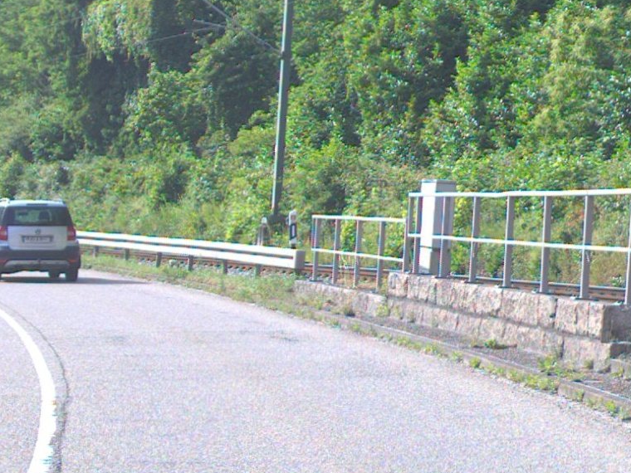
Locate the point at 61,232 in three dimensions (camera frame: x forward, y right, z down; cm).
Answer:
(5618, -498, -7)

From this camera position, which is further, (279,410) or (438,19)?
(438,19)

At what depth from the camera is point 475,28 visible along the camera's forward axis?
7497 cm

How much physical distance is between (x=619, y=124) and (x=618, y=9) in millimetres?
4105

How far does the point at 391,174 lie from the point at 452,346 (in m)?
41.2

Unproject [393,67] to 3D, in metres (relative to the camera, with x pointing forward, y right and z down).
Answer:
(75.96, 2.06, -4.47)

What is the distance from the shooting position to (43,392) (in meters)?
23.9

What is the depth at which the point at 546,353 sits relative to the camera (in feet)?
91.2

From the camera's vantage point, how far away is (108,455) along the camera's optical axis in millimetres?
18124

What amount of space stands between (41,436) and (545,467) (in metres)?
3.97

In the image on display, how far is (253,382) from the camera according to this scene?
25141mm

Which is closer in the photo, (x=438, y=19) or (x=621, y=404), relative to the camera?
(x=621, y=404)

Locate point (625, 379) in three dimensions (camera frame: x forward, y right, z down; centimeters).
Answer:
(2405, 263, 121)

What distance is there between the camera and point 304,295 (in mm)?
43054

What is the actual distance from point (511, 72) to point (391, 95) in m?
7.06

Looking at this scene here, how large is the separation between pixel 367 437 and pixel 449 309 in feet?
52.9

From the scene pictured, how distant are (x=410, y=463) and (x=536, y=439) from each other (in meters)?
1.88

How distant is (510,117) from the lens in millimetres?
70566

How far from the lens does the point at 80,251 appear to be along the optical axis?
56.3 metres

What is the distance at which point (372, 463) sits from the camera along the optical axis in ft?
57.3
